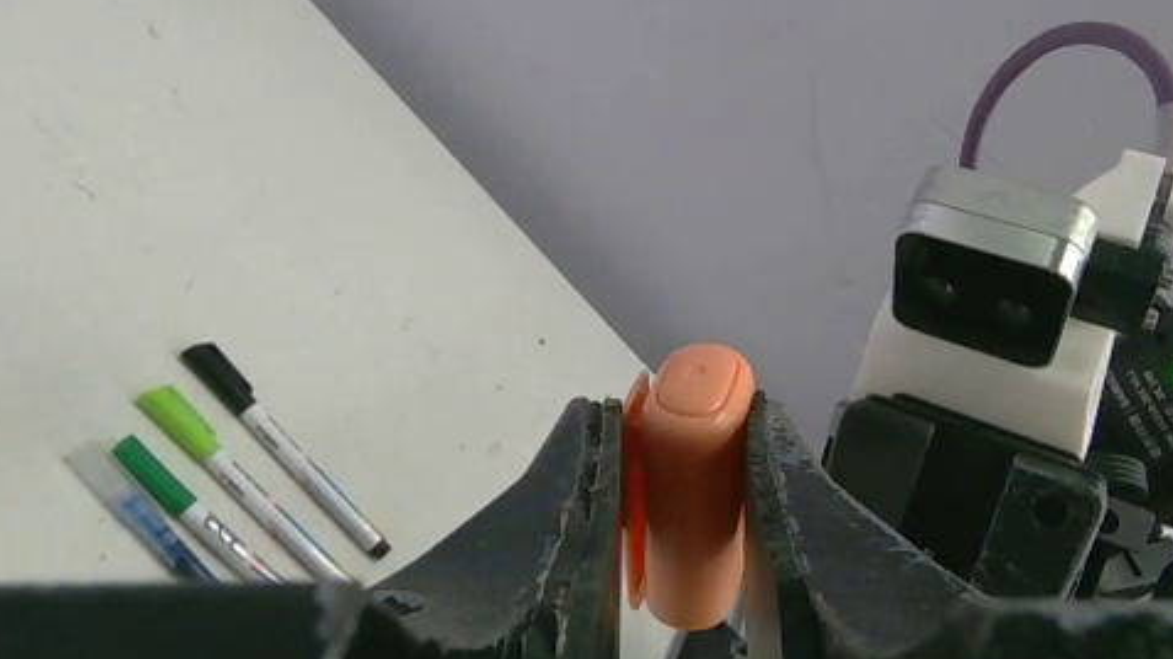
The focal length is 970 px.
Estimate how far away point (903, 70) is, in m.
0.672
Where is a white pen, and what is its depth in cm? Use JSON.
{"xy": [161, 404], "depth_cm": 44.1}
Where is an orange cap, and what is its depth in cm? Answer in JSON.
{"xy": [684, 419], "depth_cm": 12.8}
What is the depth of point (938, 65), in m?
0.663
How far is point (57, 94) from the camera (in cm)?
51.2
